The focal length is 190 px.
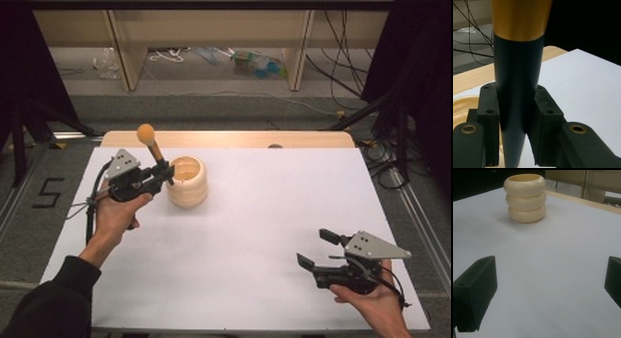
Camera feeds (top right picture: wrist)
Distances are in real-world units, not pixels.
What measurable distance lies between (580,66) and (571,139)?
0.510 metres

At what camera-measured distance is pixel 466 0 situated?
1547mm

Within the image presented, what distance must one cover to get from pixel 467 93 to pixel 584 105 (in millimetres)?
234

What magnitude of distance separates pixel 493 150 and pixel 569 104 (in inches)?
13.37

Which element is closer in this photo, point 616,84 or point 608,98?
point 608,98

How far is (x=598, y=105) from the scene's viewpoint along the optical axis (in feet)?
1.383

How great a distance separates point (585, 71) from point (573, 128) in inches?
18.99

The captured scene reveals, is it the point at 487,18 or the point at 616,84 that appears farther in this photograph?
the point at 487,18

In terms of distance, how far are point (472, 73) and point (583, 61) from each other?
0.316 meters

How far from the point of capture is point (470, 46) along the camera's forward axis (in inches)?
82.64

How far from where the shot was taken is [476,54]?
78.00 inches

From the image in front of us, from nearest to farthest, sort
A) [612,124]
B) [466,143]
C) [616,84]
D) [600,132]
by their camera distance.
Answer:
[466,143] → [600,132] → [612,124] → [616,84]

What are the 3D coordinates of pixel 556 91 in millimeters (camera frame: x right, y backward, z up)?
(40, -435, -17)

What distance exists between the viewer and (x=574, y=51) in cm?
64.8

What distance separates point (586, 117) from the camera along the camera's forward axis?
381 mm

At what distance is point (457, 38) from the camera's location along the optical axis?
225.1cm

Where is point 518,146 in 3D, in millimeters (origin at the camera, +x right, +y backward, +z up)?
(-9, -94, -30)

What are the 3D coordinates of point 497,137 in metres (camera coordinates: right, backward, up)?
(-0.016, -0.075, -0.021)

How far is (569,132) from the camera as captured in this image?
0.069 m

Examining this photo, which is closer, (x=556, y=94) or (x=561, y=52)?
(x=556, y=94)

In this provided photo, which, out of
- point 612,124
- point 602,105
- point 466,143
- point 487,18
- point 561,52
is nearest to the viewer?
point 466,143

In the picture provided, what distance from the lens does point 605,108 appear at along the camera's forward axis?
416mm

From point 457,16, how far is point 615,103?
1.552m
